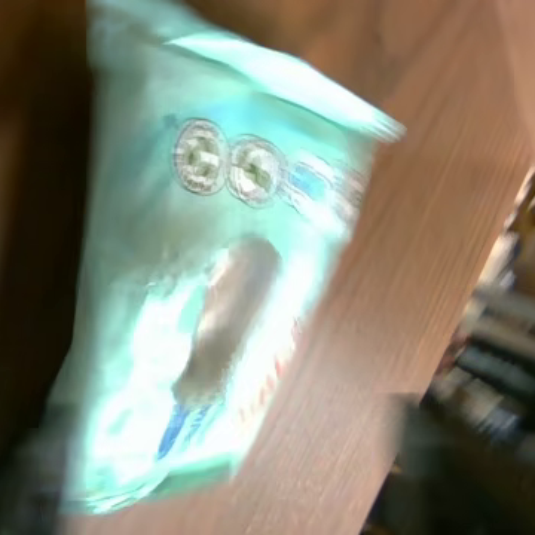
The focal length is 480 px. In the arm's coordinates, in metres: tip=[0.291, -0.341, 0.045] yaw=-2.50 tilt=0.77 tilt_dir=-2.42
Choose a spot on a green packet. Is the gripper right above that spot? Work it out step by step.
Green packet: at (237, 140)
Where the gripper would land: (83, 337)
Offset right in the image ≈ 0.029 m
Offset up in the image ≈ 0.053 m
Image right, in the arm's axes = (cos(yaw), sin(yaw)) = (cos(-2.50), sin(-2.50)) = (-0.801, -0.598)
Image up, in the arm's axes = (-sin(yaw), cos(yaw)) = (0.598, -0.801)
Move = offset right × image right + offset up × image up = 0.029 × (-0.801, -0.598) + 0.053 × (0.598, -0.801) = (0.008, -0.060) m
Target = tip + move = (0.291, -0.341) + (0.008, -0.060) = (0.299, -0.401) m
Length of the move = √(0.008² + (-0.060)²) = 0.061 m
Lined up (within 0.02 m)? 0.061 ≥ 0.02, so no
